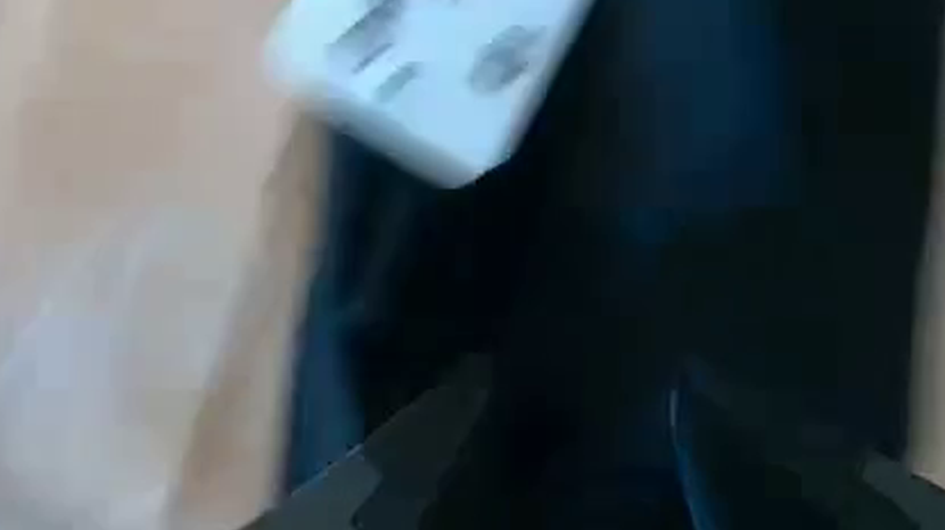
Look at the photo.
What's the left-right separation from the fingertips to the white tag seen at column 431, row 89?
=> 25 mm to the left
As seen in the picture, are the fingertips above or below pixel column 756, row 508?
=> above
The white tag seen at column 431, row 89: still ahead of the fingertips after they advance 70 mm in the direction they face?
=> no
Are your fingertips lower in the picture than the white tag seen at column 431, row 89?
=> yes
